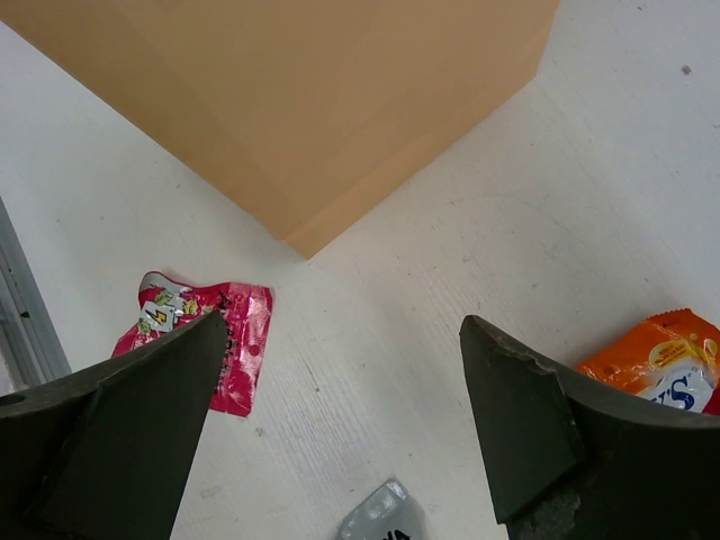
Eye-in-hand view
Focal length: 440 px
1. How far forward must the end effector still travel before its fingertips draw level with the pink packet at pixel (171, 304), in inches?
4 in
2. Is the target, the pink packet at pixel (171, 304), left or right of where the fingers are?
left
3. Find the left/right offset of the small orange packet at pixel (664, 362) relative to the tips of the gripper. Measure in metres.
right 0.18 m
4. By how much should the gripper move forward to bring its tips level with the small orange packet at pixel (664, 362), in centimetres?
4 cm
